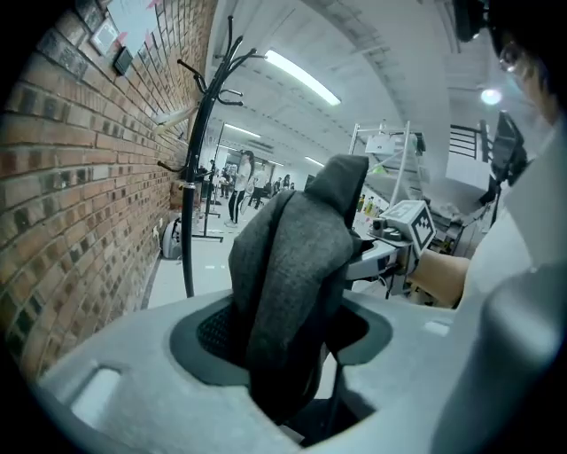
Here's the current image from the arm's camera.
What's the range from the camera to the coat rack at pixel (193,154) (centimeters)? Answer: 43.8 cm
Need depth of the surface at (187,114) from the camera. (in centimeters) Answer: 33.8 cm
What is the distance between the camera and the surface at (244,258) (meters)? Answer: 0.084 m
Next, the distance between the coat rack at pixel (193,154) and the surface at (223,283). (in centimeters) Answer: 124.7 cm
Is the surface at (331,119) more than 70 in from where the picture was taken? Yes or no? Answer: yes
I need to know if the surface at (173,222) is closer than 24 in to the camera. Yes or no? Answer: no
